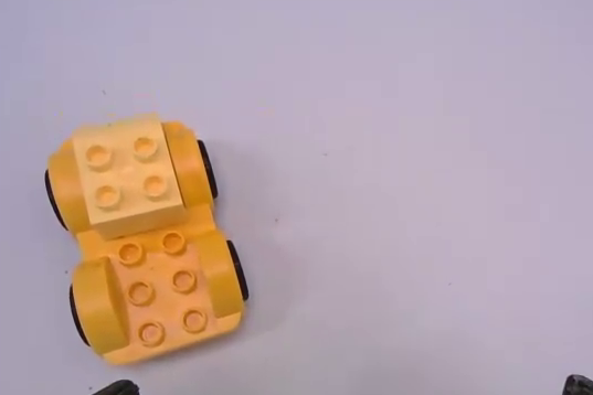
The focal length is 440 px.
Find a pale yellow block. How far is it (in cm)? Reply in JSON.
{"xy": [123, 159], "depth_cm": 15.6}
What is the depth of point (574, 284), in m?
0.231
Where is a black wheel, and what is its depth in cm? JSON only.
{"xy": [231, 247], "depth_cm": 17.4}
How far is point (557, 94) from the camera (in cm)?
27.1
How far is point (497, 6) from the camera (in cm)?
28.3
